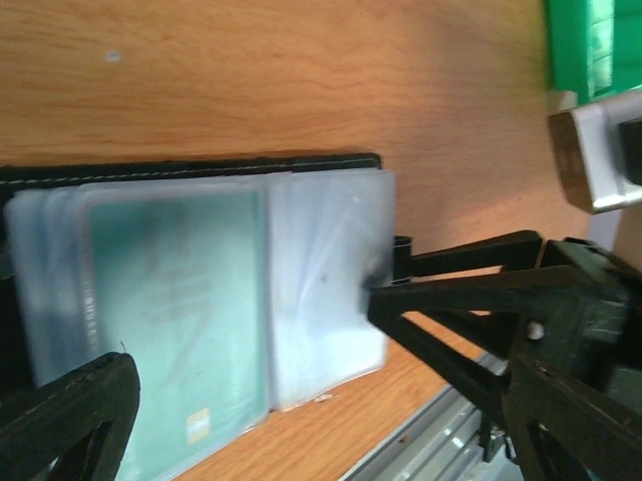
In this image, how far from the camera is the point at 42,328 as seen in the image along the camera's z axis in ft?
0.310

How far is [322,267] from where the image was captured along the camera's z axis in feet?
0.512

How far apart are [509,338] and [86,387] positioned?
18.1 centimetres

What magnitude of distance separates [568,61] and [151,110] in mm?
349

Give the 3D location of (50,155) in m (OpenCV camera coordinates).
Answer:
(-0.066, -0.020, 0.097)

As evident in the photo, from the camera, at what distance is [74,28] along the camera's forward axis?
96 mm

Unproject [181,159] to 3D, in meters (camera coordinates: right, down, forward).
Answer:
(-0.042, -0.024, 0.121)

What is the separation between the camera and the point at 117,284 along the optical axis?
0.102 m

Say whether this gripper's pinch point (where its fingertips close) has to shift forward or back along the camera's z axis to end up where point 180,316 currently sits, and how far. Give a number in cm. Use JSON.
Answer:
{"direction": "forward", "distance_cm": 2.1}

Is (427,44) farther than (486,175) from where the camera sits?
No

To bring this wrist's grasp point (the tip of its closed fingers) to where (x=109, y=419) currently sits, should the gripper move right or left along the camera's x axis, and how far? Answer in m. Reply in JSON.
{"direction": "left", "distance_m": 0.045}

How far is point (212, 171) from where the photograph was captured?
0.128 m

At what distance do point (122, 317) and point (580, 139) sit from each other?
16.1cm

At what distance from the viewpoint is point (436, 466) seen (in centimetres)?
30.4

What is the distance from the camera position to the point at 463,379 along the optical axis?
0.499 feet

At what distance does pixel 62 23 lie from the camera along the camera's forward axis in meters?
0.094

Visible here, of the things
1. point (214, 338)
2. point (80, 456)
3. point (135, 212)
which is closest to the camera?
point (80, 456)

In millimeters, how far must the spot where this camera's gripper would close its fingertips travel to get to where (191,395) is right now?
51

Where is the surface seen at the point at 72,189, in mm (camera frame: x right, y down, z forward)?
(-61, -12, 97)

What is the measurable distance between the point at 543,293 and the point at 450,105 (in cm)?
14.1

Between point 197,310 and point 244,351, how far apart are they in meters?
0.026

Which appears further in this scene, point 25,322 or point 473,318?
point 473,318

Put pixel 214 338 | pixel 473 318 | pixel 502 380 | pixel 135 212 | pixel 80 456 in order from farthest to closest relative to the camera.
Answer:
pixel 473 318 > pixel 502 380 > pixel 214 338 > pixel 135 212 > pixel 80 456

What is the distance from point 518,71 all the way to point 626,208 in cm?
18.0

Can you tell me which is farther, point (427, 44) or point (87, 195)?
point (427, 44)

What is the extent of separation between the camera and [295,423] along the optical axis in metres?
0.179

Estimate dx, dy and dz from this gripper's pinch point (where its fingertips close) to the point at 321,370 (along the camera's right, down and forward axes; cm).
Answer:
(0.1, 2.3, 7.2)
